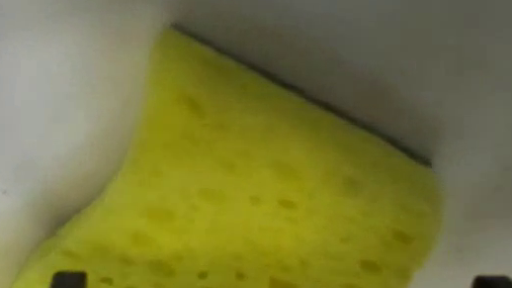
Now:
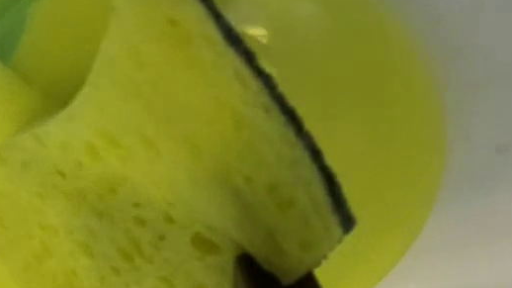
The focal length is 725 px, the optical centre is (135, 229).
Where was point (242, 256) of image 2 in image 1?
moved
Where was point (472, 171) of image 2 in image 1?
out of view
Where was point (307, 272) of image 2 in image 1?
on the gripper
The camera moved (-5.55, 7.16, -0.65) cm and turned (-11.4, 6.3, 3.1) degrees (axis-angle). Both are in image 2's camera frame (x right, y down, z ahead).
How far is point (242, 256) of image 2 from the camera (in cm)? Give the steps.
Match in image 1: it moved, so can't triangulate
Estimated depth ≈ 16.4 cm
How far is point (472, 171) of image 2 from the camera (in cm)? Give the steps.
Match in image 1: out of view, so can't triangulate
Estimated depth ≈ 27.0 cm
